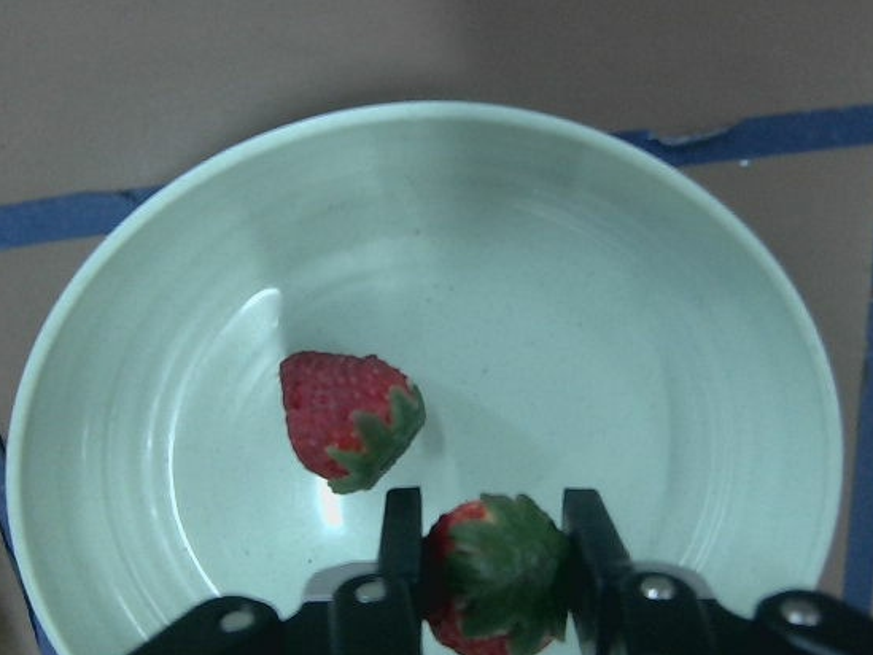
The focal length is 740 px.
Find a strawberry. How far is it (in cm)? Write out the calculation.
Position in the image: (353, 409)
Edge pixels: (285, 360), (397, 457)
Size in the image = √((397 − 285)² + (457 − 360)²) = 148 px
Actual size ≈ 3.4 cm
Depth = focal length × actual size / size in the image = 740 × 3.4 / 148 = 17.0 cm
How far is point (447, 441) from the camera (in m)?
0.19
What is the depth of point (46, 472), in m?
0.17
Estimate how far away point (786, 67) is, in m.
0.17
